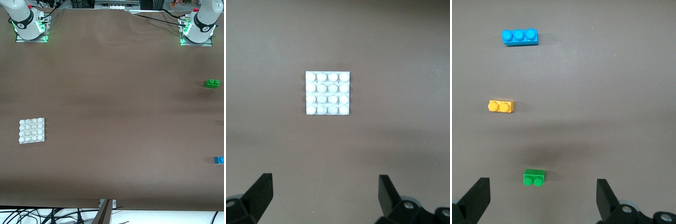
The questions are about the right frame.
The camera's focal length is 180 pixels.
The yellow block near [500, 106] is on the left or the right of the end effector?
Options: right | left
left
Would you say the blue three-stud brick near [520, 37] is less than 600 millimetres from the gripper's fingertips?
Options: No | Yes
Yes
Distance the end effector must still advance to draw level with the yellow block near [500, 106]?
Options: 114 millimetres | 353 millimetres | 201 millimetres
353 millimetres
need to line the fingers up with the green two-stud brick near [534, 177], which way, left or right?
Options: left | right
left
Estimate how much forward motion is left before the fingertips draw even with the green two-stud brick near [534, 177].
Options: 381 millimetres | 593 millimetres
381 millimetres
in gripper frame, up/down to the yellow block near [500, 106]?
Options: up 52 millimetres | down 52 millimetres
up 52 millimetres
